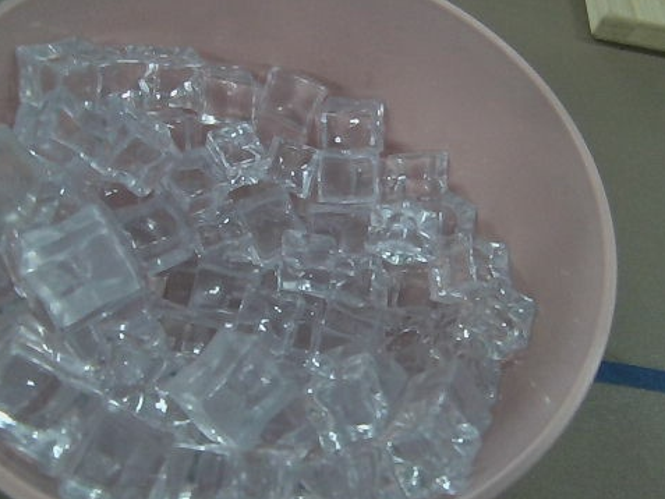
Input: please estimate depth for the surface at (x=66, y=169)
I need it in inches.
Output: Somewhere near 7.8 inches.
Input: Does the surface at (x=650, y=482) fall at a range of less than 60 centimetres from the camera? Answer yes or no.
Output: Yes
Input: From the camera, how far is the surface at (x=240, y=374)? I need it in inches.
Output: 7.0 inches or so.
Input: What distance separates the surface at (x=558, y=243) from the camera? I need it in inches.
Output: The camera is 8.4 inches from the surface at (x=558, y=243).
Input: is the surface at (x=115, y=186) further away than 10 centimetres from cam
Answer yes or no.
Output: Yes
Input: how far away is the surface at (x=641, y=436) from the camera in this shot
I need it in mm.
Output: It's roughly 264 millimetres from the lens.
